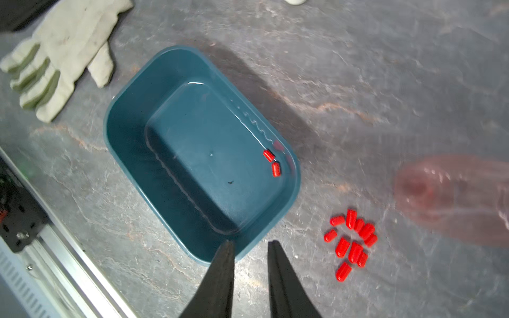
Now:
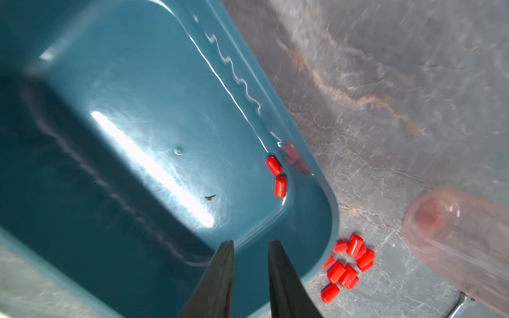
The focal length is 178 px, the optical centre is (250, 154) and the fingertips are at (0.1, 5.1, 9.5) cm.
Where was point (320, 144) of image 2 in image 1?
[299, 139]
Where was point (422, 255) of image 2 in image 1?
[434, 230]
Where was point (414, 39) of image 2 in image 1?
[345, 67]
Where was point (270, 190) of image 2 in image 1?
[269, 172]
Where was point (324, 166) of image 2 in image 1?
[306, 153]
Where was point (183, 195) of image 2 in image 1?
[214, 182]
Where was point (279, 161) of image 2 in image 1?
[273, 153]
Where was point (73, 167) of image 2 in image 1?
[159, 167]
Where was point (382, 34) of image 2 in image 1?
[322, 70]
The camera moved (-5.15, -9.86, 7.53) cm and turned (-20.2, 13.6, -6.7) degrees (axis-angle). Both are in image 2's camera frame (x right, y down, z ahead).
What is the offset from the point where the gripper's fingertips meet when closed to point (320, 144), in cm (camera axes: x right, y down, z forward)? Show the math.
In image 1: (299, 139)
Lens distortion: small
Corrected for the turn = (299, 139) rotated by (20.2, -13.6, 6.7) degrees = (263, 77)
Parallax in y = 77 - 144 = -67 px
Pixels from centre = 77 - 154 = -77 px
Depth = (focal length * move down - pixels from centre * move ahead) / parallax = (178 * (-9.86) - (-77) * 7.53) / (-67) = (-1755.08 - (-579.81)) / (-67) = -1175.27 / (-67) = 17.5 cm
Right of the camera ≈ 6.9 cm
Down from the camera ≈ -0.8 cm
Offset = (right, down, depth) - fingertips = (6.9, -0.8, 17.5) - (0.1, 5.1, 9.5) = (6.8, -5.9, 8.0) cm
If I closed now, would that point be between the fingertips? no
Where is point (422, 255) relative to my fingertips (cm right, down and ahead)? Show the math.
In image 1: (434, 230)
Lens distortion: small
Corrected for the turn = (434, 230) rotated by (20.2, -13.6, 6.7) degrees = (348, 170)
Parallax in y = 170 - 255 = -85 px
Pixels from centre = 170 - 154 = 16 px
Depth = (focal length * move down - pixels from centre * move ahead) / parallax = (178 * (-9.86) - 16 * 7.53) / (-85) = (-1755.08 - 120.48) / (-85) = -1875.56 / (-85) = 22.1 cm
Right of the camera ≈ 21.3 cm
Down from the camera ≈ 11.7 cm
Offset = (right, down, depth) - fingertips = (21.3, 11.7, 22.1) - (0.1, 5.1, 9.5) = (21.2, 6.6, 12.6) cm
If I closed now, would that point be between the fingertips? no
